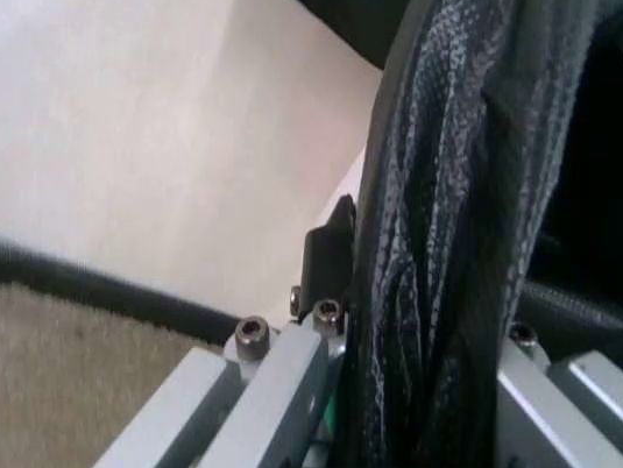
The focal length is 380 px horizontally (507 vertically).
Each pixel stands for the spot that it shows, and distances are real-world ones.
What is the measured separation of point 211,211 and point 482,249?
384mm

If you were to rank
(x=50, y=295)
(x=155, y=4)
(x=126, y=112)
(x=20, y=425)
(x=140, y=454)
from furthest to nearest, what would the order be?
(x=50, y=295), (x=20, y=425), (x=126, y=112), (x=155, y=4), (x=140, y=454)

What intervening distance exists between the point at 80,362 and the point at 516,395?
0.51m

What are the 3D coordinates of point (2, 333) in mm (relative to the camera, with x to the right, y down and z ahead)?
(-345, 83, 434)

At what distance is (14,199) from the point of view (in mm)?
392

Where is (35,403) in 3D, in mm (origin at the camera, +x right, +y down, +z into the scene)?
(-298, 137, 419)

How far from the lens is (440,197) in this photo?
7.9 centimetres

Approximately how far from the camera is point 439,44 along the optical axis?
0.262 ft

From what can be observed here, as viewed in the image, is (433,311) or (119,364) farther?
(119,364)

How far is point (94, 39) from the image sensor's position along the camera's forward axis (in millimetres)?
310

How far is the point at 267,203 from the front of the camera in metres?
0.43

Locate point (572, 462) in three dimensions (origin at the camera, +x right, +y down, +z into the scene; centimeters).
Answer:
(4.1, 2.7, 5.8)

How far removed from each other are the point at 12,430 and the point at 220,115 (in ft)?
1.06

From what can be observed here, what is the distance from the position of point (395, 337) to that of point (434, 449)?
0.02 meters

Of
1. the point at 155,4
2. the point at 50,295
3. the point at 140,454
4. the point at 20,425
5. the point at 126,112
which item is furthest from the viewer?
the point at 50,295

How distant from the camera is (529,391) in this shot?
70 mm

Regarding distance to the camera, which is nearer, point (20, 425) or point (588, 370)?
point (588, 370)

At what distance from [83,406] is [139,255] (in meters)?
0.14

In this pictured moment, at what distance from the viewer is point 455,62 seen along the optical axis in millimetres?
79

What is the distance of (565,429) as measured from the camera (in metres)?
0.06

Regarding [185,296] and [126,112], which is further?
[185,296]

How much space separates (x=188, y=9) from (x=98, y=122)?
12.3cm

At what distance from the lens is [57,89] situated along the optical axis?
1.085 ft
